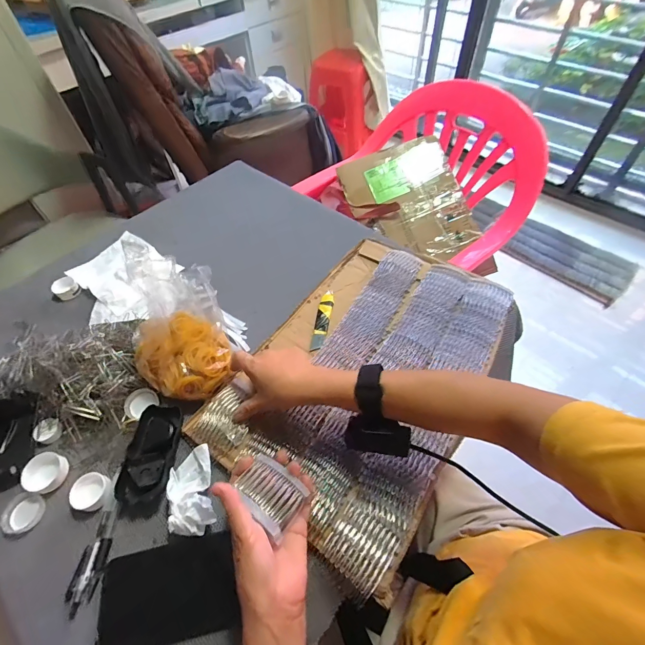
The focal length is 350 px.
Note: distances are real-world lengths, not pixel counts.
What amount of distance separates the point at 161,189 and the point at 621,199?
232.8 cm

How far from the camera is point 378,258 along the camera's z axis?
60.7cm

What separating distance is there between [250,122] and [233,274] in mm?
649

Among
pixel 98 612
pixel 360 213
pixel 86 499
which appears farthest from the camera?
pixel 360 213

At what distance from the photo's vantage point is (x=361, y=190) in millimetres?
970

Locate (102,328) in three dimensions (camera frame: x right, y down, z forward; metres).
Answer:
(-0.320, 0.009, 0.507)

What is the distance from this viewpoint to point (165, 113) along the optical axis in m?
1.01

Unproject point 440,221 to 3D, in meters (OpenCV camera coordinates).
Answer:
(0.316, -0.270, 0.931)

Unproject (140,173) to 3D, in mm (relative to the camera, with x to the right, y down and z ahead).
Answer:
(-673, -550, 1284)

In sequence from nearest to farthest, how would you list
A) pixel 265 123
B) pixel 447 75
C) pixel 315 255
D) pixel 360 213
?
pixel 315 255, pixel 360 213, pixel 265 123, pixel 447 75

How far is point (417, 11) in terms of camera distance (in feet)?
6.32

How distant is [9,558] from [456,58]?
2.39m

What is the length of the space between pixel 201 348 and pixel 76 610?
0.29m

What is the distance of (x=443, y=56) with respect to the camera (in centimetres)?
188.6

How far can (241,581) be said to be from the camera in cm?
28.4

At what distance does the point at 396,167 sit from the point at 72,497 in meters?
1.00

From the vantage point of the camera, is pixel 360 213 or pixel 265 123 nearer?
pixel 360 213

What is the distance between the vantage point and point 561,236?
159.9 centimetres

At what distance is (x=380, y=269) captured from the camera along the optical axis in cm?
57.4

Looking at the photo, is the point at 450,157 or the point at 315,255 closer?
the point at 315,255

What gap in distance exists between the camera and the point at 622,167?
1.56 meters

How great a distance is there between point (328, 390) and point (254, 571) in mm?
167

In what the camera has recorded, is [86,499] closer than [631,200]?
Yes
